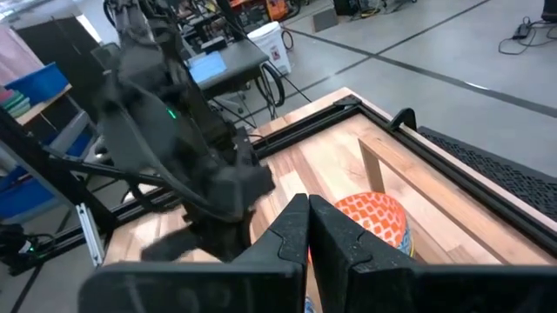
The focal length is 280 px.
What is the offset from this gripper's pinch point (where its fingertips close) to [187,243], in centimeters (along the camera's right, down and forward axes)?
(-10.2, 6.5, 16.3)

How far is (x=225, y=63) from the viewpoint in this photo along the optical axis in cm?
110.4

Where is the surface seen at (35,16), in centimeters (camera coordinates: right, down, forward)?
(-337.9, -193.2, 382.1)

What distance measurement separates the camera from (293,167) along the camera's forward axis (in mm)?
677

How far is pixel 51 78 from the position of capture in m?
2.35

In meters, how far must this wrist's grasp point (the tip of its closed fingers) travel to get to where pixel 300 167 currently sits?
0.56

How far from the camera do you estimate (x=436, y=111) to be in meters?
2.08

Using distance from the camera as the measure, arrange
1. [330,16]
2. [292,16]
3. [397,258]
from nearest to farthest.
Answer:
[397,258]
[330,16]
[292,16]

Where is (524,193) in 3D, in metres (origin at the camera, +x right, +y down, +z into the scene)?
(0.614, 0.090, 0.705)

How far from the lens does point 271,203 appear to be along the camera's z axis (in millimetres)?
603

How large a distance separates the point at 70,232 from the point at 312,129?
70.8 cm

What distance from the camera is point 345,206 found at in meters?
0.36

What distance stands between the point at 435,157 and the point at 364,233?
0.53 metres

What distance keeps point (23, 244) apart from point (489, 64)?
3.06 metres

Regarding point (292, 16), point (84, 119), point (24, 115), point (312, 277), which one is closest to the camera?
point (312, 277)

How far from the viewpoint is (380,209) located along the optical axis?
1.070 feet

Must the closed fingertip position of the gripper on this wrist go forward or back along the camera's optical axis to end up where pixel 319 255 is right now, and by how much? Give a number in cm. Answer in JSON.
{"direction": "back", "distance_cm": 2.4}

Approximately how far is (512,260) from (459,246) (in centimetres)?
20.8

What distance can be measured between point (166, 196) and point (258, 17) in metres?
5.58

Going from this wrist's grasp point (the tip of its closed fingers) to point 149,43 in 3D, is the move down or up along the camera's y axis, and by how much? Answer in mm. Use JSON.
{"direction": "up", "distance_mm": 163}

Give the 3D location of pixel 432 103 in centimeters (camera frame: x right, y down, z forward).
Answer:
(117.3, -42.0, 217.5)

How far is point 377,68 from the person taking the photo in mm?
2983

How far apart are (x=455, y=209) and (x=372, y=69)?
3026 mm

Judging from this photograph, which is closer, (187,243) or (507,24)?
(187,243)

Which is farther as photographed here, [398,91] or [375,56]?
[375,56]

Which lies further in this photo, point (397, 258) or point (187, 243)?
point (187, 243)

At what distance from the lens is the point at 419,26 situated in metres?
3.50
